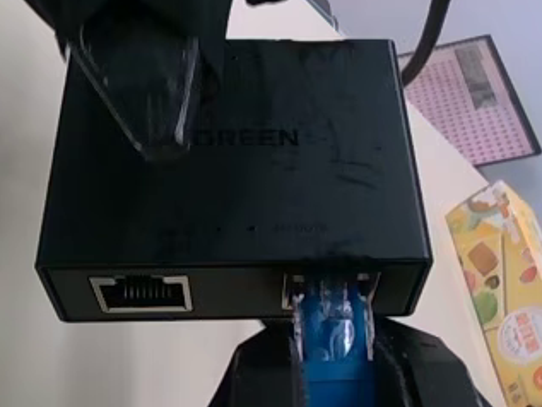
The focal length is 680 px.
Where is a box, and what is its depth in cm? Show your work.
Location: (236, 165)
Opposite edges: (49, 182), (418, 178)
Size in the image = √((418 − 49)² + (182 − 178)²) = 369 px
Real size ≈ 5.9 cm
Distance from the camera = focal length × real size ÷ size in the image = 680 × 5.9 ÷ 369 = 10.9 cm
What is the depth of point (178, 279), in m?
0.106
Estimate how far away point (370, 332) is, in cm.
9.8
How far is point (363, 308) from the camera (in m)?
0.101
